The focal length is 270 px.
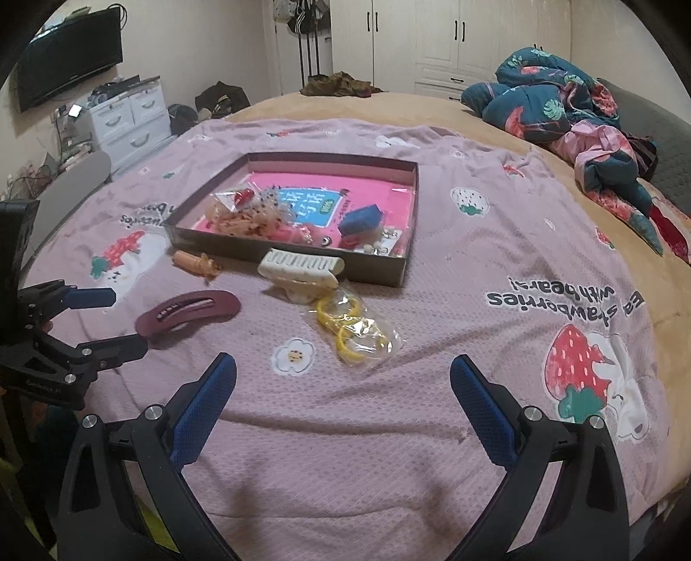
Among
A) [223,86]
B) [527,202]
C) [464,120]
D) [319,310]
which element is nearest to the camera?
[319,310]

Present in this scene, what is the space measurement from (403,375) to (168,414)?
157 mm

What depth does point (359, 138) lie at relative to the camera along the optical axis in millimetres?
522

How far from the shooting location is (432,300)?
232mm

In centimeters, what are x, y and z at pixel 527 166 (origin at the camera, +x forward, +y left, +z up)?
(46.3, -42.7, 27.2)

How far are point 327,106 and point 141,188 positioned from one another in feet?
2.615

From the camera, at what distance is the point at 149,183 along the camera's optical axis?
0.450 metres

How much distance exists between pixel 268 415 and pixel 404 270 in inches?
6.71

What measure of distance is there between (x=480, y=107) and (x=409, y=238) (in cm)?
122.6

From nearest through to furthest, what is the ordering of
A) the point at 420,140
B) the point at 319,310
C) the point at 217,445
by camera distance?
1. the point at 217,445
2. the point at 319,310
3. the point at 420,140

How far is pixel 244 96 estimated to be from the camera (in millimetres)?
1848

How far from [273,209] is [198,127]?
76.7cm

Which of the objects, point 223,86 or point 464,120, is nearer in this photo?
point 464,120

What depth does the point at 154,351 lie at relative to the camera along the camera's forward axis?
196mm

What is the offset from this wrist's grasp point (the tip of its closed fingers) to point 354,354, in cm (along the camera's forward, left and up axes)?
(6.5, -0.8, -1.7)

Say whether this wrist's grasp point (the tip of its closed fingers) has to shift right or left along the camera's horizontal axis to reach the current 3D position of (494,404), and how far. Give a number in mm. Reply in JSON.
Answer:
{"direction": "right", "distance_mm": 50}

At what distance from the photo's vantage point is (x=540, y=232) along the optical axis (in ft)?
0.939

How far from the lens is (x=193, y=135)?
0.681 metres

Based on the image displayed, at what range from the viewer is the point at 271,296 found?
9.71 inches

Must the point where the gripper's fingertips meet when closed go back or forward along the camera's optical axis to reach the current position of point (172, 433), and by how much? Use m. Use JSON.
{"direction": "back", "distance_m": 0.072}

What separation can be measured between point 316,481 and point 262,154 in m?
0.475

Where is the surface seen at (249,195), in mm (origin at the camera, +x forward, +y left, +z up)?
(322, 124, 117)

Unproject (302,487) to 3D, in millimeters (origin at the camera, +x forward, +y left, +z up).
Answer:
(126, 25, -126)

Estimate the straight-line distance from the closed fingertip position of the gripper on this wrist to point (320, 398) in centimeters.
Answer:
6.5

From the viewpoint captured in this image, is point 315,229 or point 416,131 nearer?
point 315,229

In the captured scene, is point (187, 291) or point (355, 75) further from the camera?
point (355, 75)

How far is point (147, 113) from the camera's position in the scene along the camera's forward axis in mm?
996
